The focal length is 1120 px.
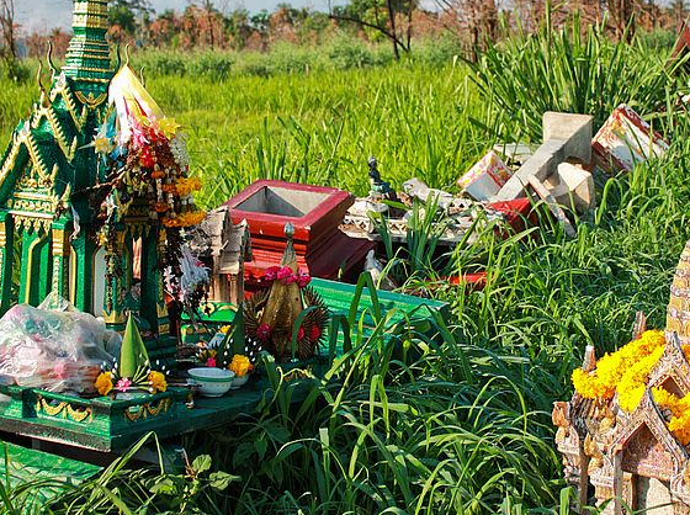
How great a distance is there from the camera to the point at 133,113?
3468 millimetres

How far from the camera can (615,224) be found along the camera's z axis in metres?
6.30

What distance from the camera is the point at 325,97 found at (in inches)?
420

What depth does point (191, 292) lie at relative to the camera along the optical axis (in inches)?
145

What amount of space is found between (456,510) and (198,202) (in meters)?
3.62

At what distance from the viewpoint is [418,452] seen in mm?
3562

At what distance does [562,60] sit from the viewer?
784 cm

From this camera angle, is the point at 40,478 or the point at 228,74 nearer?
the point at 40,478

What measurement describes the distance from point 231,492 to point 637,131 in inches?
177

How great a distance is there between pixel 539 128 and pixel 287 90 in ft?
14.7

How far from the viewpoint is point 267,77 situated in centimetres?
1523

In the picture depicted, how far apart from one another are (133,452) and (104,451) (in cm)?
16

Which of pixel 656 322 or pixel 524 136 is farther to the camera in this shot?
pixel 524 136

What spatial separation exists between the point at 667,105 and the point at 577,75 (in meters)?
0.68

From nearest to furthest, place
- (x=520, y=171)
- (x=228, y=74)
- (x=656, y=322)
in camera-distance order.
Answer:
(x=656, y=322), (x=520, y=171), (x=228, y=74)

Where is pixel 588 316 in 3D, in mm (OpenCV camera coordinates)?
(1026, 247, 4688)

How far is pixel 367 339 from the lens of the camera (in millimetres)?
3892

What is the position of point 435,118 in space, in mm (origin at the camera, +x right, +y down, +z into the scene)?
(623, -953, 7720)

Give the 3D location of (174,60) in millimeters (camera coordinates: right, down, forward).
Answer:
(-2685, -3098, 17929)

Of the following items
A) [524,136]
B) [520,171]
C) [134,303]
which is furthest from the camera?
[524,136]

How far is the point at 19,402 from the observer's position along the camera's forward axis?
318 centimetres

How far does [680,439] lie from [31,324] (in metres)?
1.83

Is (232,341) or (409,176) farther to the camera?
(409,176)
